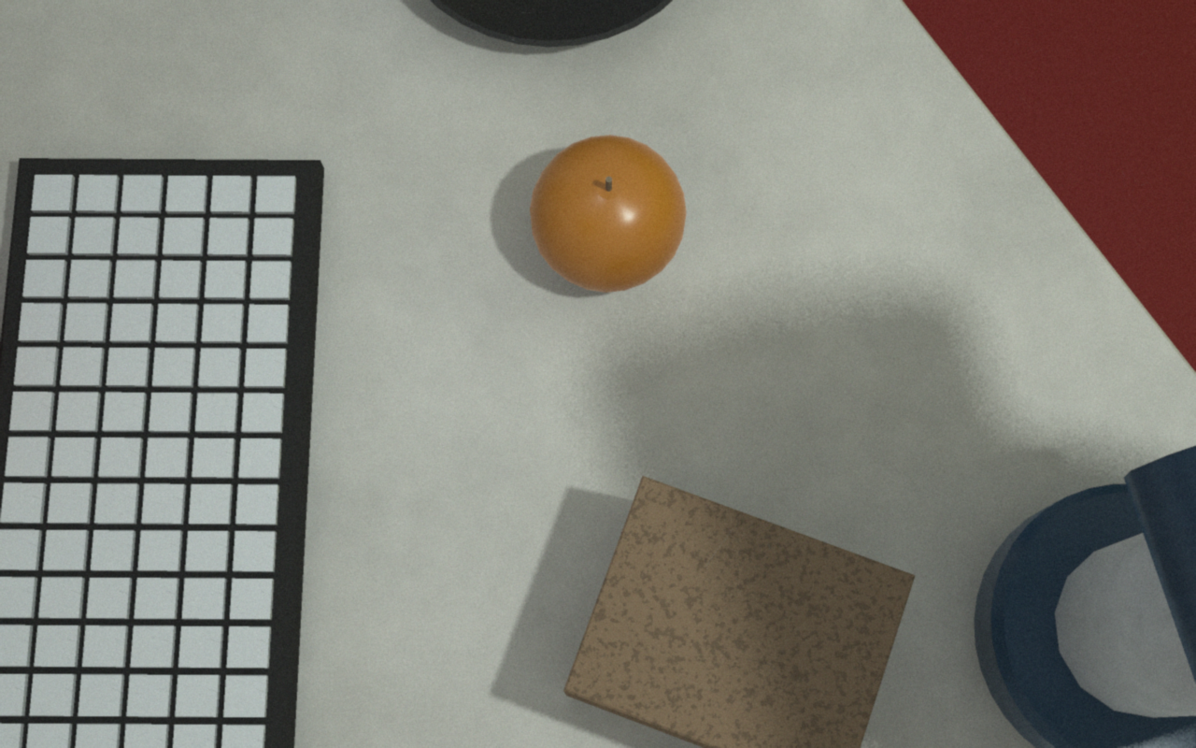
Input: Does the spot at pixel column 64, row 230 appear closer to the camera than the box seen at column 736, row 628 in this picture? (Y/N)
Output: N.
Input: Does the spot at pixel column 715, row 574 appear closer to the camera than the spot at pixel column 895, row 275 in this picture? (Y/N)
Output: Y.
Input: Does the spot at pixel column 193, row 30 appear closer to the camera than the spot at pixel column 1054, row 624 in this picture? (Y/N)
Output: N.
Input: For this image, determine the depth of the keyboard seen at column 156, row 451. Answer in centimetres.
Output: It's about 61.8cm away.
Input: Determine whether the spot at pixel column 187, row 735 is located at a distance greater than 100cm from the camera. (Y/N)
Output: N.
Input: I'd like the distance from the camera to the spot at pixel column 202, row 652. Answer in centimetres.
Output: Close to 59.9cm.
